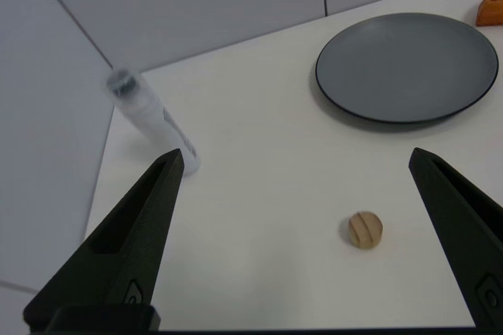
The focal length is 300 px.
estimated width of the small wooden disc:
3.3 cm
the small wooden disc depth value:
28.2 cm
